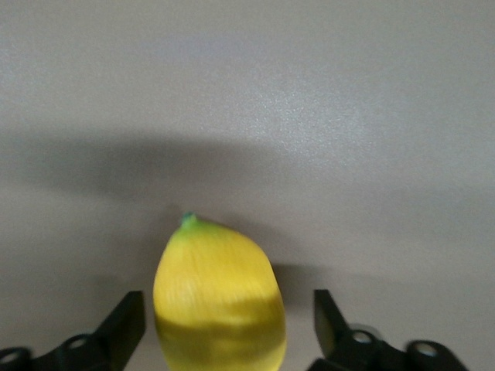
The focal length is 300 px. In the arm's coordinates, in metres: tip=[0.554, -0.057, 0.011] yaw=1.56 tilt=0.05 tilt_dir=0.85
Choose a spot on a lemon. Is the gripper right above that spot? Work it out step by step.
Lemon: pixel (219, 301)
Going straight down, the gripper lands at: (229, 295)
Offset right in the picture: about -0.003 m
Offset up in the picture: about 0.019 m
Picture right, in the arm's axes = (cos(yaw), sin(yaw)) = (cos(1.56), sin(1.56)) = (0.011, 1.000)
Picture up, in the arm's axes = (-sin(yaw), cos(yaw)) = (-1.000, 0.011)
Move = offset right * picture right + offset up * picture up = -0.003 * (0.011, 1.000) + 0.019 * (-1.000, 0.011) = (-0.019, -0.003) m
New position = tip + move = (0.554, -0.057) + (-0.019, -0.003) = (0.535, -0.060) m
Length of the move = sqrt((-0.019)^2 + (-0.003)^2) = 0.019 m
Lined up (within 0.02 m)? 0.019 < 0.02, so yes
